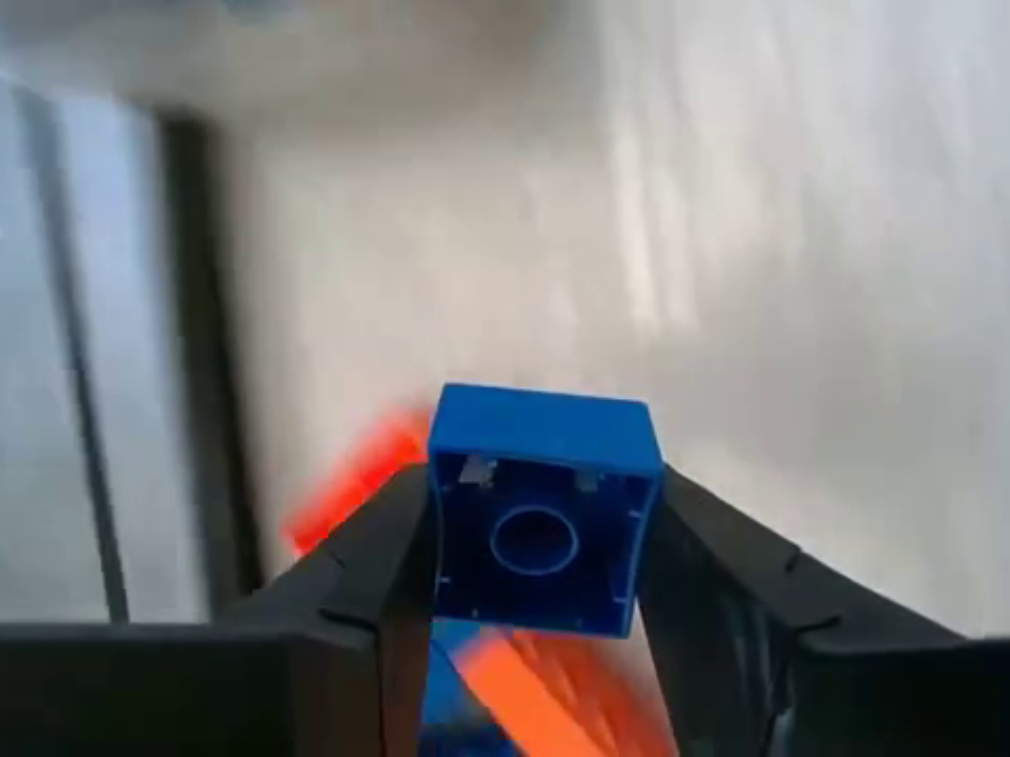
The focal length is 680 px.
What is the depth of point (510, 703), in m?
0.19
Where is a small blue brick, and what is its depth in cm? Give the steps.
Position in the image: (546, 465)
Opposite edges: (530, 626), (553, 393)
Span in pixels = √((553 - 530)² + (626 - 393)²) = 234 px
Physical span ≈ 3.5 cm
Distance = focal length × physical span / span in pixels = 680 × 3.5 / 234 = 10.2 cm
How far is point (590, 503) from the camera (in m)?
0.09
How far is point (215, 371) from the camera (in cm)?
25.6
